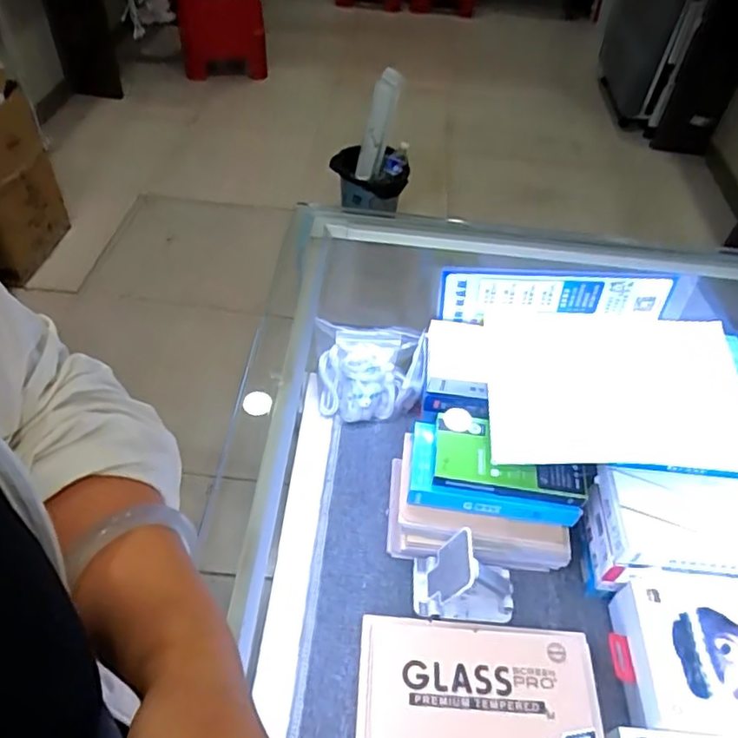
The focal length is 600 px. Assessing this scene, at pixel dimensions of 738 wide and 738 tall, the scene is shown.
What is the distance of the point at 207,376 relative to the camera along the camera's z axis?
213.0 cm

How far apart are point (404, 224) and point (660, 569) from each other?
46.1cm

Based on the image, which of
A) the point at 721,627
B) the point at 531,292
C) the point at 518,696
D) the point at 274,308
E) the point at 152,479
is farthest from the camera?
the point at 274,308

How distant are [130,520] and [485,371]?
25.40 inches

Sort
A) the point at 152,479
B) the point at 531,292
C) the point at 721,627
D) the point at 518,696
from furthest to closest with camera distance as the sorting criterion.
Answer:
the point at 531,292 → the point at 721,627 → the point at 518,696 → the point at 152,479

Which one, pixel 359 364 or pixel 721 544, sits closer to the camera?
pixel 721 544

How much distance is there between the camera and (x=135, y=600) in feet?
0.77

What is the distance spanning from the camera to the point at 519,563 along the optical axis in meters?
0.69

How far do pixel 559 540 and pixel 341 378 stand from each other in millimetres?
339

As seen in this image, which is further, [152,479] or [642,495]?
[642,495]

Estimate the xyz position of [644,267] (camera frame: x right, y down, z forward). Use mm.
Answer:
(322, -118, 704)

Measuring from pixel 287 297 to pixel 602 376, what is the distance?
1182 mm

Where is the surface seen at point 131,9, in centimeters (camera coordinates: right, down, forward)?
(-90.9, -137.4, 230.9)

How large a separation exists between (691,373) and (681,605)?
1.041 feet

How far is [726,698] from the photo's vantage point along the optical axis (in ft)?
1.87

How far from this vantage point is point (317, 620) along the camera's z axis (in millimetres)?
660

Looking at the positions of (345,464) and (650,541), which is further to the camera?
(345,464)

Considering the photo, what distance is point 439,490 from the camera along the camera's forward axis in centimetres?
67.2

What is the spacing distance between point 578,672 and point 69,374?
51.5 cm

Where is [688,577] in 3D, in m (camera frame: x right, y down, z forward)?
(0.327, 0.214, 0.618)

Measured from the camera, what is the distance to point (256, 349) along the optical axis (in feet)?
6.68

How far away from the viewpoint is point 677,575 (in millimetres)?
620

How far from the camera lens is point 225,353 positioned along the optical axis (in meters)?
2.07
